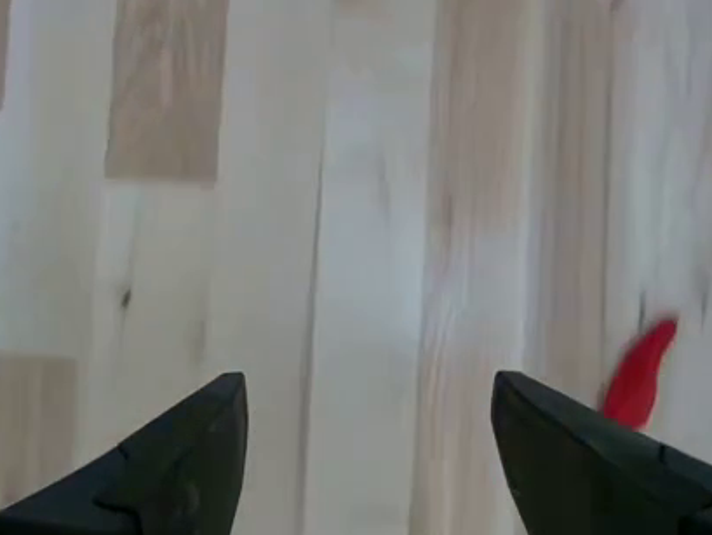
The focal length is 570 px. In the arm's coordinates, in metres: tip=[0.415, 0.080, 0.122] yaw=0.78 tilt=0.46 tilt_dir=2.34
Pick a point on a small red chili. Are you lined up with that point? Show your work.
Small red chili: pixel (639, 373)
Spot straight below the gripper: (342, 381)
Error right in the image ≈ 0.119 m
Error up in the image ≈ 0.003 m
Image right, in the arm's axes = (cos(yaw), sin(yaw)) = (cos(0.78), sin(0.78)) = (0.711, 0.703)
Image up, in the arm's axes = (-sin(yaw), cos(yaw)) = (-0.703, 0.711)
Move = error right · image right + error up · image up = 0.119 · (0.711, 0.703) + 0.003 · (-0.703, 0.711) = (0.082, 0.086) m
New position = tip + move = (0.415, 0.080) + (0.082, 0.086) = (0.497, 0.166) m
Length of the move = √(0.082² + 0.086²) = 0.119 m
Lined up (within 0.02 m)? 0.119 ≥ 0.02, so no
